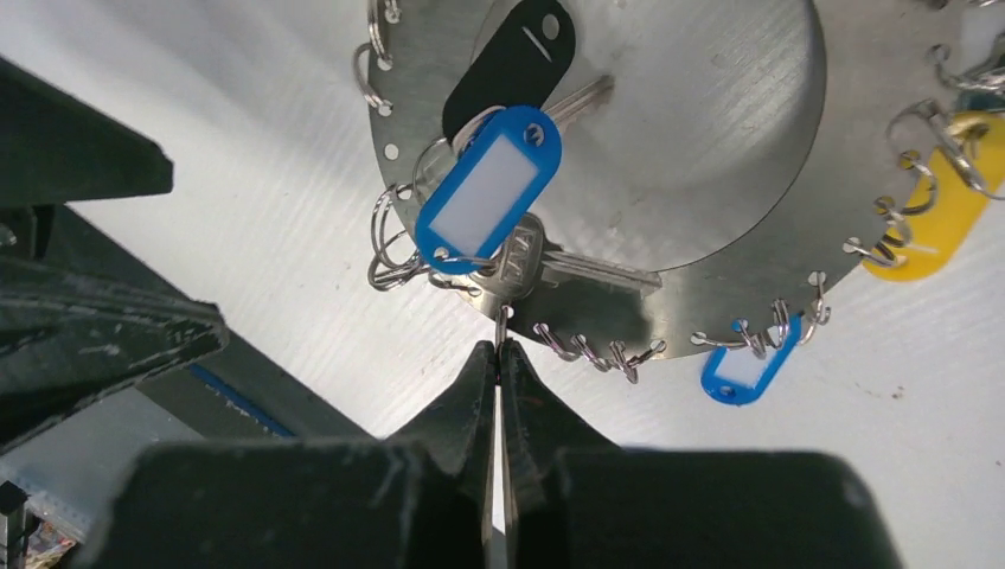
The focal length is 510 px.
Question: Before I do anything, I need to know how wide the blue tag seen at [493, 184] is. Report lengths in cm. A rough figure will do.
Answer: I'd put it at 2 cm.

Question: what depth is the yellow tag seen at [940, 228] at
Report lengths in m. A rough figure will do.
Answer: 0.13 m or so.

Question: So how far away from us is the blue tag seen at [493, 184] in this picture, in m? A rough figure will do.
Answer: I'd estimate 0.12 m.

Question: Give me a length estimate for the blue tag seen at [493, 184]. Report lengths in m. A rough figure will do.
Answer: 0.04 m, roughly.

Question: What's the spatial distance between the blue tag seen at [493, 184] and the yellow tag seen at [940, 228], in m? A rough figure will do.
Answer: Roughly 0.12 m in a straight line.

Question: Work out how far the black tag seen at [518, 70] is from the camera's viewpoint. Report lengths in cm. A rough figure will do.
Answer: 13 cm or so.

